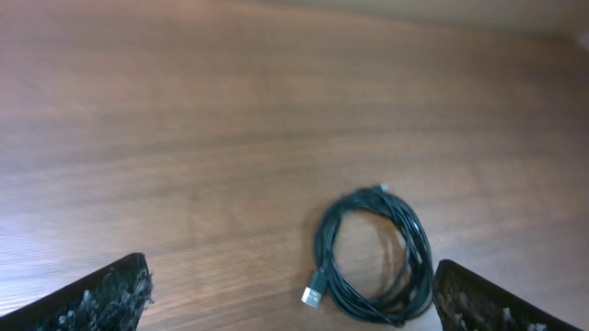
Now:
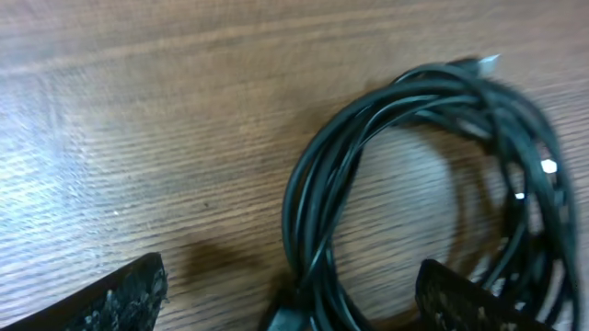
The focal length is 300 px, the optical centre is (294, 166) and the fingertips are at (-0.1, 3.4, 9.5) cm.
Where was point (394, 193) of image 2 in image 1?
[356, 239]
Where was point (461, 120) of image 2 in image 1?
[379, 209]
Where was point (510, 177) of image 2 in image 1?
[402, 232]
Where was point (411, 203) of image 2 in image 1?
[364, 244]
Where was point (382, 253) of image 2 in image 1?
[354, 265]
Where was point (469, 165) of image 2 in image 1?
[387, 229]
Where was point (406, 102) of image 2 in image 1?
[356, 200]
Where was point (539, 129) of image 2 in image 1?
[409, 212]
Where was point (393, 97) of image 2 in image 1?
[351, 199]
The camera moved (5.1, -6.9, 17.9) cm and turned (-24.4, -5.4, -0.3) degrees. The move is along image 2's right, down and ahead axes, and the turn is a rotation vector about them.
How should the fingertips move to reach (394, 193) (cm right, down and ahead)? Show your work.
Same point in image 1: (356, 239)
Lens distortion: small
Without the rotation = (356, 239) rotated by (24.4, 5.4, 0.3) degrees = (386, 110)
Shift in y = 110 - 193 = -83 px
Pixels from centre = 110 - 166 = -56 px
Depth = (focal length * move down - pixels from centre * move ahead) / shift = (300 * (-6.9) - (-56) * 17.9) / (-83) = (-2070 - (-1002.4)) / (-83) = -1067.6 / (-83) = 12.9 cm
Right of the camera = (x - centre x) * depth / focal length = (394 - 294) * 12.9 / 300 = 4.3 cm
Down from the camera = (y - centre y) * depth / focal length = (193 - 166) * 12.9 / 300 = 1.2 cm
From the fingertips = (right, down, depth) - fingertips = (4.3, 1.2, 12.9) - (-0.1, 3.4, 9.5) = (4.4, -2.2, 3.4) cm
Would closing now pinch that exact spot? no
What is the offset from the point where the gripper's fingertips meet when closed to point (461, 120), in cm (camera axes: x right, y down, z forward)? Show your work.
Same point in image 1: (379, 209)
Lens distortion: small
Without the rotation = (379, 209) rotated by (24.4, 5.4, 0.3) degrees = (414, 78)
Shift in x = 414 - 461 = -47 px
Pixels from centre = 414 - 294 = 120 px
Depth = (focal length * move right - pixels from centre * move ahead) / shift = (300 * 5.1 - 120 * 17.9) / (-47) = (1530 - 2148) / (-47) = -618 / (-47) = 13.1 cm
Right of the camera = (x - centre x) * depth / focal length = (461 - 294) * 13.1 / 300 = 7.3 cm
Down from the camera = (y - centre y) * depth / focal length = (120 - 166) * 13.1 / 300 = -2.0 cm
From the fingertips = (right, down, depth) - fingertips = (7.3, -2.0, 13.1) - (-0.1, 3.4, 9.5) = (7.4, -5.4, 3.6) cm
Would closing now pinch that exact spot? no
